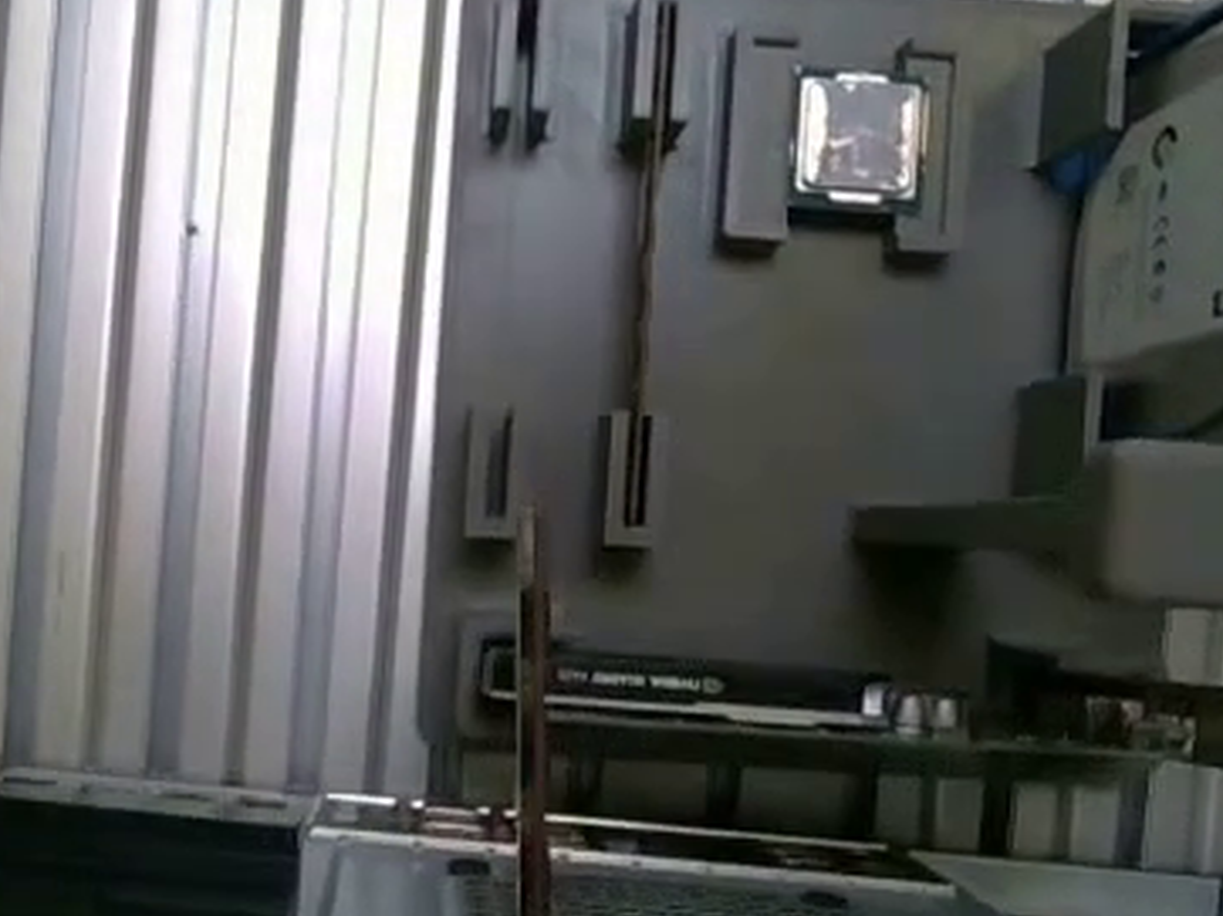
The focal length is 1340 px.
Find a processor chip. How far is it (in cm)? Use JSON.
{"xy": [859, 119], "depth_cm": 35.1}
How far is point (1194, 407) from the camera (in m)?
0.305
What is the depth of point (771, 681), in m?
0.297
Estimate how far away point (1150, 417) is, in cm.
32.2
